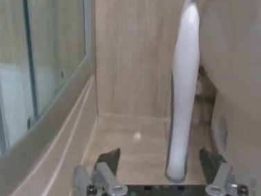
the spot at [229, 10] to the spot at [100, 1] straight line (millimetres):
509
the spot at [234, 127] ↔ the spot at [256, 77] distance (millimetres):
263
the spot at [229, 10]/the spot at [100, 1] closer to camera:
spot at [229, 10]
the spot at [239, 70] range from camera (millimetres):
454
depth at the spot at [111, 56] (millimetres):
887
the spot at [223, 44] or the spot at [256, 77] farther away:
spot at [223, 44]
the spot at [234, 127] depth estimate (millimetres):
637
